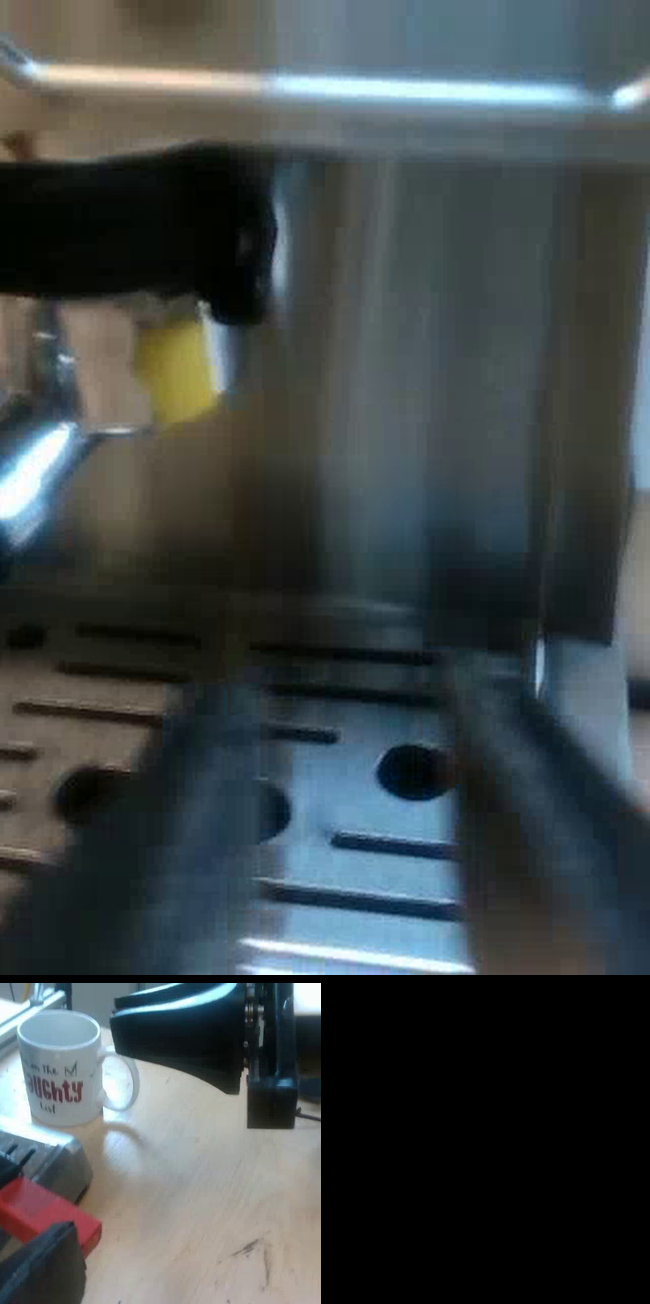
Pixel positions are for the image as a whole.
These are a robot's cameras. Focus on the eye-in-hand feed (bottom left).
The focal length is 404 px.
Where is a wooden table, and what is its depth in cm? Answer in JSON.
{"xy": [197, 1191], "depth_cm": 40.4}
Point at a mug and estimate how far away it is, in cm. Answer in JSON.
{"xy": [60, 1066], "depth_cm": 39.7}
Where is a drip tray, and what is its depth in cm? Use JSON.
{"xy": [57, 1160], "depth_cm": 33.3}
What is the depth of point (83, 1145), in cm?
43.3
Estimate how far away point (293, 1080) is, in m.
0.159
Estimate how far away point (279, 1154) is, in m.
0.463
